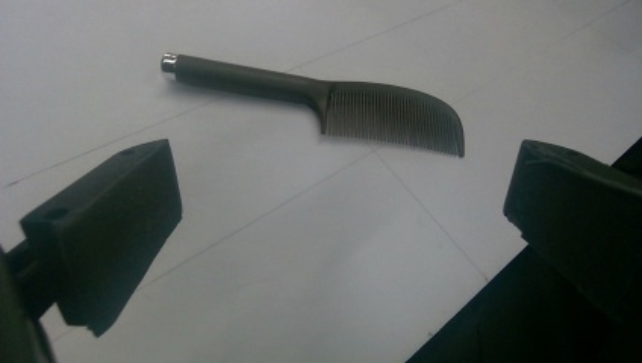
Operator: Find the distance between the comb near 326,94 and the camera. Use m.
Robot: Looks like 0.232 m.
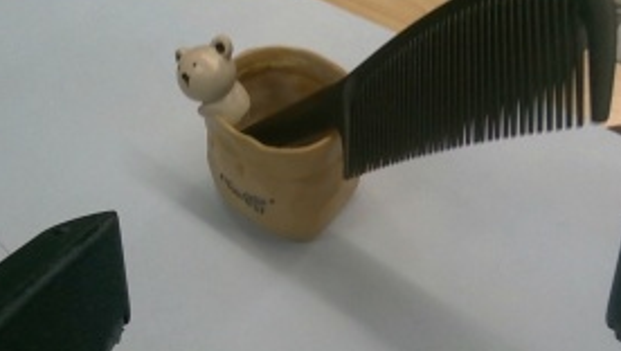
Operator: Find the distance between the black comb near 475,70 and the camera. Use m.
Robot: Looks like 0.147 m.
